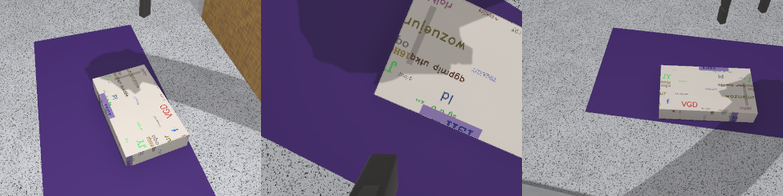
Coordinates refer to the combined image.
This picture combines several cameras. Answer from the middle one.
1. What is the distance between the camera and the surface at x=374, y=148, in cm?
36.7 centimetres
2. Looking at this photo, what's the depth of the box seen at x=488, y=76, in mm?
284 millimetres
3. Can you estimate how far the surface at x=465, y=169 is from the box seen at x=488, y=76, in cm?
12.7 centimetres
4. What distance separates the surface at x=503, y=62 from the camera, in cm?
27.8 centimetres
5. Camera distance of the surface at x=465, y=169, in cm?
35.4 centimetres
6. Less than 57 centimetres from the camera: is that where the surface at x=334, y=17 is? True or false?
true
